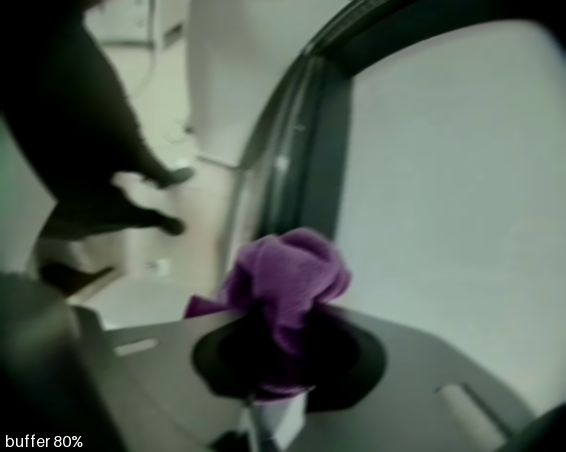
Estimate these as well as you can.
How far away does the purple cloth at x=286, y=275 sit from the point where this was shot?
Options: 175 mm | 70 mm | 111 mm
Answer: 70 mm
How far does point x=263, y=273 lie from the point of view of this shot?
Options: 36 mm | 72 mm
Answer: 72 mm
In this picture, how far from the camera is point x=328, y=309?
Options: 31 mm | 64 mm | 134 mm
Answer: 64 mm
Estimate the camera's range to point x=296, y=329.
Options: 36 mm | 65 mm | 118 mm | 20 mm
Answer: 65 mm
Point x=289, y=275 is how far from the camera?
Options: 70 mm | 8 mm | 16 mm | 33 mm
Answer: 70 mm
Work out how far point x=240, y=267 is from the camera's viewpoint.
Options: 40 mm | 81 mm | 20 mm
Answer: 81 mm
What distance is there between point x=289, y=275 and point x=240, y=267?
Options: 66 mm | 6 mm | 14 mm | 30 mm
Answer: 30 mm
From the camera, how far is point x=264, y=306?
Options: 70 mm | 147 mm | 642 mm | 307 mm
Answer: 70 mm
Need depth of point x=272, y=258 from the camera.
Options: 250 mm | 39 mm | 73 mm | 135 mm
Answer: 73 mm
